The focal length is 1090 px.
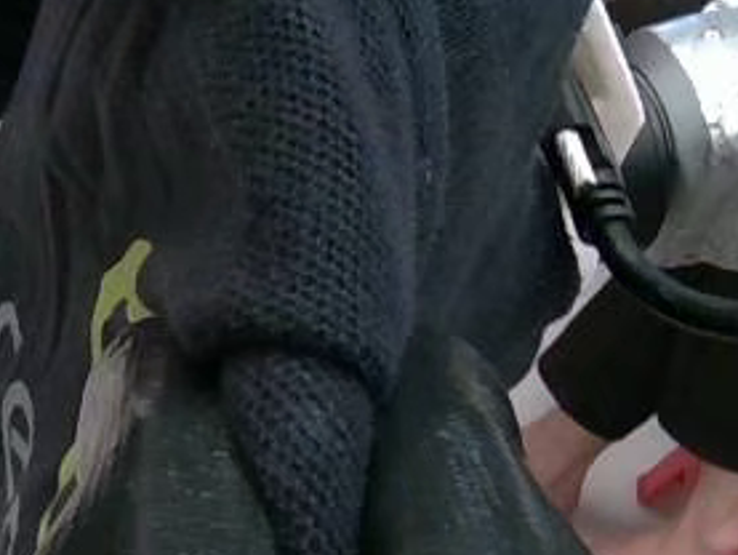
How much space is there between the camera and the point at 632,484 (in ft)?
4.231

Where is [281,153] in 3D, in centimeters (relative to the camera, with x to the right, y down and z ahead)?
(-0.6, -0.8, 7.0)

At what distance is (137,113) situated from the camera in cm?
10.0

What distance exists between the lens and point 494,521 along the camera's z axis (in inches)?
2.44

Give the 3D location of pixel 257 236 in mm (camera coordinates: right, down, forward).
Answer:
(-7, -3, 69)

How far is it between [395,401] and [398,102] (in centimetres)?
2.3

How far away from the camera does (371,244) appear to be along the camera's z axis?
0.070 m

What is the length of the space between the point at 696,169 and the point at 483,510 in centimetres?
21.6

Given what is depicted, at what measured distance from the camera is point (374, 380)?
0.224 feet

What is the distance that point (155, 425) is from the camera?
0.214 ft

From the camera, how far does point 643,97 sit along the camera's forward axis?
0.259 metres

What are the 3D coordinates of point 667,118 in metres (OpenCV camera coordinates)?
(0.067, -0.036, 0.260)

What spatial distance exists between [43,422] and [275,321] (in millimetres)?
94

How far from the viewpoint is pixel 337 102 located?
0.236 feet

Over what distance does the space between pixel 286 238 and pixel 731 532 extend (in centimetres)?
93.7

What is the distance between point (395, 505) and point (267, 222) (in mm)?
19

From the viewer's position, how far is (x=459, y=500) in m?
0.063
